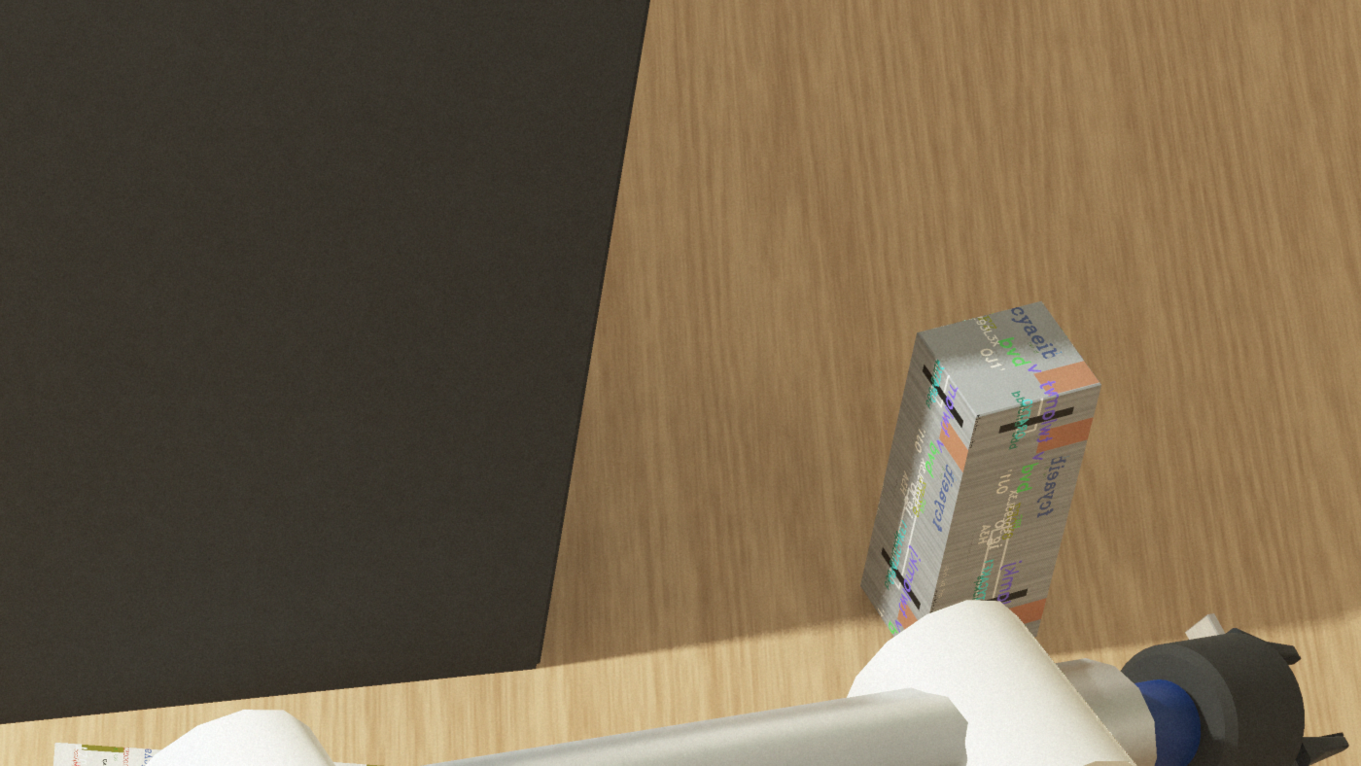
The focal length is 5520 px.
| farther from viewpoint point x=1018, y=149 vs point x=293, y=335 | point x=1018, y=149 |
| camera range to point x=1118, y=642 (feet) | 9.5 |
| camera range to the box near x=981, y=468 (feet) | 9.1 |
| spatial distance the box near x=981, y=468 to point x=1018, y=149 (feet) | 1.4 |
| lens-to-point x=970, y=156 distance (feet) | 10.3 |
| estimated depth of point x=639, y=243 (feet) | 10.0 |
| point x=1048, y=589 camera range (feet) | 9.4 |
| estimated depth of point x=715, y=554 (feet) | 9.5 |
